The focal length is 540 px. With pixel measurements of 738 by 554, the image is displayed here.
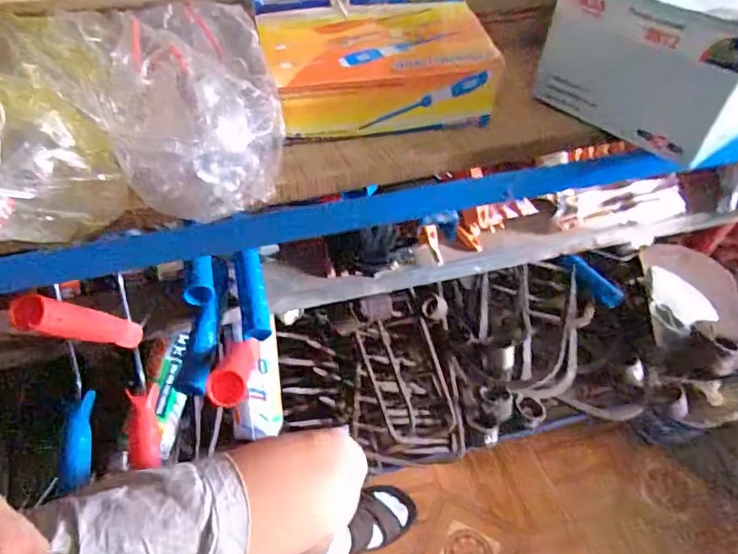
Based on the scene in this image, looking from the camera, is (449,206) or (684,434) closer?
(449,206)

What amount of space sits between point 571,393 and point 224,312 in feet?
2.17

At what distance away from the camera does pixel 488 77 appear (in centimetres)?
43.3

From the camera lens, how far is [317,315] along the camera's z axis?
91.4 cm

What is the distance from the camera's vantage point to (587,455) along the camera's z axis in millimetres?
1102

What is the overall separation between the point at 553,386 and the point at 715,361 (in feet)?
0.89

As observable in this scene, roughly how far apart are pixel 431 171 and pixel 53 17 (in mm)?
281

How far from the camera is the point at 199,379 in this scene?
53.0 centimetres

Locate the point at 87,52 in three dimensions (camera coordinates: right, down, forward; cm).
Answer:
(-18.5, -14.7, 34.0)

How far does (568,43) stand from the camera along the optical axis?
460 millimetres

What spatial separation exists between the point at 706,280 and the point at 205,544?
1063 millimetres

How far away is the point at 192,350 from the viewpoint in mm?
540

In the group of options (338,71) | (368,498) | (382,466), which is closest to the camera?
(338,71)

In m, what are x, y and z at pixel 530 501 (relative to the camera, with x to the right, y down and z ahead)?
(0.296, 0.416, 1.018)

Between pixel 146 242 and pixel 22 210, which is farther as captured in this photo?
pixel 146 242

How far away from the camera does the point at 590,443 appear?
111.7 centimetres

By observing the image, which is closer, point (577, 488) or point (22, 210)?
point (22, 210)

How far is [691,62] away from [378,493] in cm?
78.2

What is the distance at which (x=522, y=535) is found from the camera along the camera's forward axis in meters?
0.97

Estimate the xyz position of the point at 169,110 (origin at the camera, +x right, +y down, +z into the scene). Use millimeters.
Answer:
(-124, -102, 324)

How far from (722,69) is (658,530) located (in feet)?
3.10

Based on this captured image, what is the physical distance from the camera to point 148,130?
32.1 cm

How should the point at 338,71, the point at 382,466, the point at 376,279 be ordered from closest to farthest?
the point at 338,71
the point at 376,279
the point at 382,466
